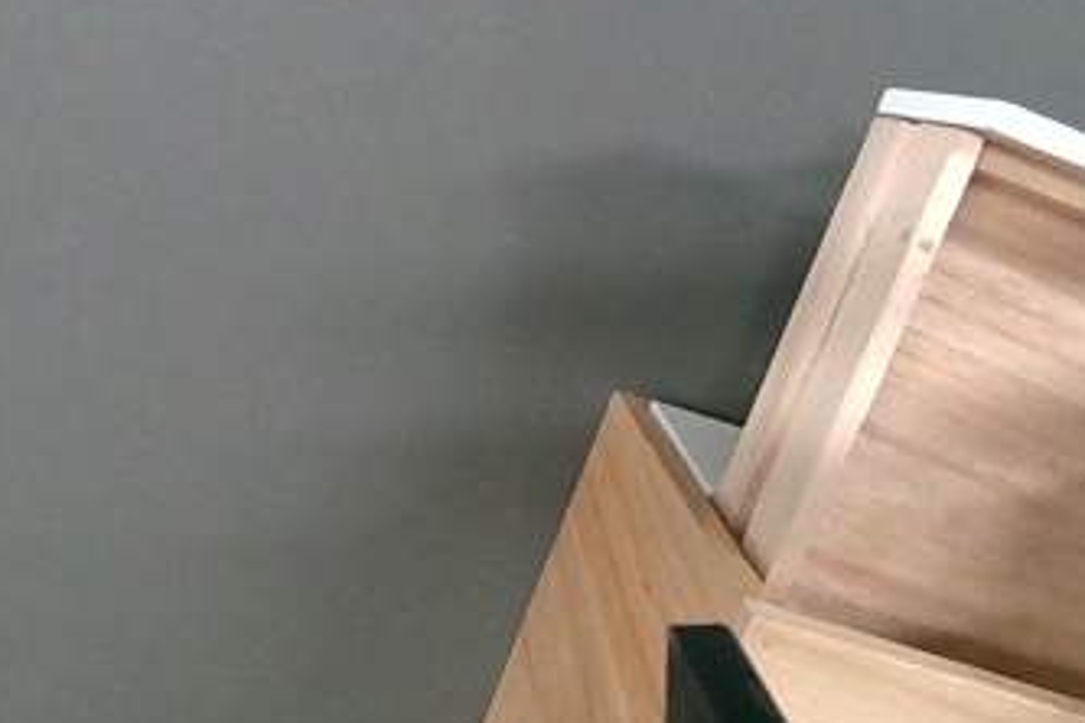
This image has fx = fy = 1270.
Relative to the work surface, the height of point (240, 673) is 0 mm.
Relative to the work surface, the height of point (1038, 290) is 130 mm.
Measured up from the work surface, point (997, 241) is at 129 mm.
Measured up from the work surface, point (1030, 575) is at 131 mm.
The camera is 546 mm above the work surface.
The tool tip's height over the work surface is 398 mm.
